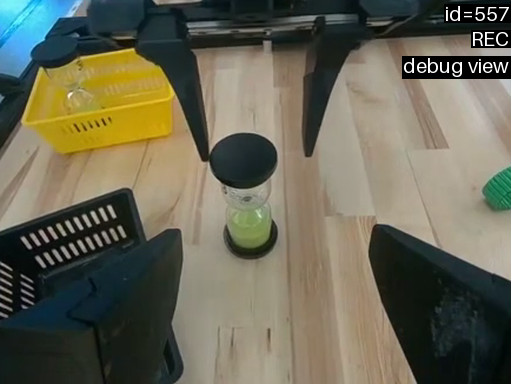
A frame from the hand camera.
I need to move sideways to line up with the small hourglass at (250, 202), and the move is 0.8 centimeters left.
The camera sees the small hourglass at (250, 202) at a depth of 26.5 centimeters.
